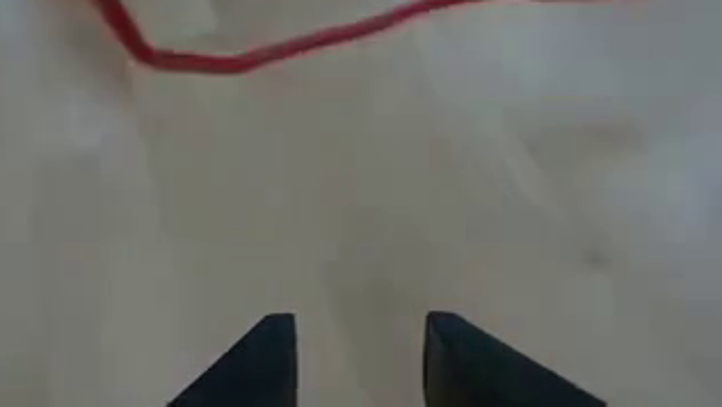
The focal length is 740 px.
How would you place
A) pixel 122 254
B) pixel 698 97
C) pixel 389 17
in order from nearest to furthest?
pixel 122 254
pixel 698 97
pixel 389 17

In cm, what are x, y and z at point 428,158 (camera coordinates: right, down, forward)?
(2.3, -1.6, 26.7)

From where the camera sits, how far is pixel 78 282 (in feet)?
0.753

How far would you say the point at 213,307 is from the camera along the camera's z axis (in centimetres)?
22.4

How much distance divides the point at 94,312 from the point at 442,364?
158 mm

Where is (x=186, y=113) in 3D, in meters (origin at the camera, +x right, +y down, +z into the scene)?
(-0.068, -0.035, 0.282)

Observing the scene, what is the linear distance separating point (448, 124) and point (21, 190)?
157mm

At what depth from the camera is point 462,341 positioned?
9.6 cm

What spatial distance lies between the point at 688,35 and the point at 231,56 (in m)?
0.186

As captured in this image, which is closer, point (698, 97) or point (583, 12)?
point (698, 97)

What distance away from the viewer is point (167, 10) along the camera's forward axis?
0.327 meters

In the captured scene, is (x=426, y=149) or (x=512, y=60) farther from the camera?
(x=512, y=60)

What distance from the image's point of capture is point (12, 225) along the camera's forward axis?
24.5 cm

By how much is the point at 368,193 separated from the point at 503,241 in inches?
1.87

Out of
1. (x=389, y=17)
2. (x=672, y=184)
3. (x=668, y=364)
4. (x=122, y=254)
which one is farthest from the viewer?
(x=389, y=17)

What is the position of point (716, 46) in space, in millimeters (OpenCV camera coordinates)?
(140, -62, 311)

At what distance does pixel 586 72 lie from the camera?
0.983 ft

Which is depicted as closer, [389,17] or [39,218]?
[39,218]

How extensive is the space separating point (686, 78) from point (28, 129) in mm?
253

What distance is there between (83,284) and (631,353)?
16.6 centimetres

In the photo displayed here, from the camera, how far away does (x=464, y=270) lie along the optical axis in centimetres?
23.5

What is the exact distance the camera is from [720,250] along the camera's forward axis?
0.242 meters

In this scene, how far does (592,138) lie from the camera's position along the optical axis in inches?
10.83
